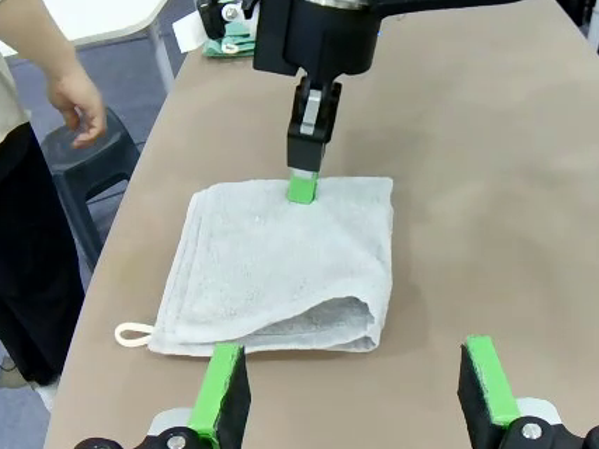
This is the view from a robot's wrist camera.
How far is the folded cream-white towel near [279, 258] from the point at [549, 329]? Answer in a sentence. In the real scene, the folded cream-white towel near [279, 258] and the point at [549, 329] are separated by 0.230 metres, point to point.
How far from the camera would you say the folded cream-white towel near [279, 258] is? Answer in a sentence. The folded cream-white towel near [279, 258] sits 0.437 metres from the camera.
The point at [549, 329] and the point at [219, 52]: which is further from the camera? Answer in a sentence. Of the point at [549, 329] and the point at [219, 52], the more remote from the camera is the point at [219, 52].
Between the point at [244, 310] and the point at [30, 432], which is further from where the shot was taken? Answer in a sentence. Given the point at [30, 432] and the point at [244, 310], the farther one from the lens is the point at [30, 432].
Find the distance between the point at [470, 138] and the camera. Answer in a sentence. The point at [470, 138] has a depth from the camera of 0.516 metres.
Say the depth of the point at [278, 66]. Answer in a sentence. By my estimate, the point at [278, 66] is 0.368 metres from the camera.
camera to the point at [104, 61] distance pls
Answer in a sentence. From the viewpoint of this photo, the point at [104, 61] is 2.663 metres away.
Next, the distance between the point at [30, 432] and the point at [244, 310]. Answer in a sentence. The segment joining the point at [30, 432] and the point at [244, 310] has a length of 1.257 metres.
